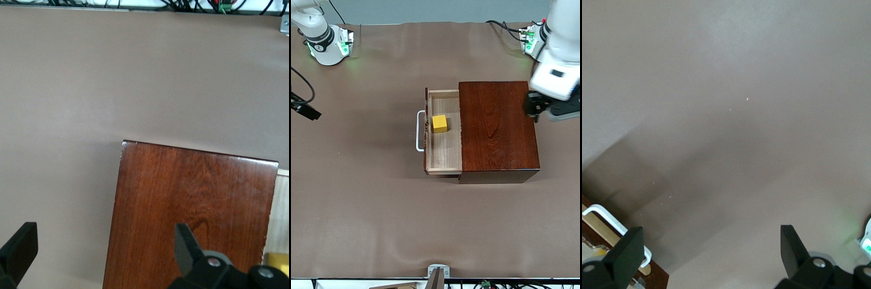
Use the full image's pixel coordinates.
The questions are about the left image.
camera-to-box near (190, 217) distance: 39.7 centimeters
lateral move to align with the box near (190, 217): 12.9 centimeters to the right
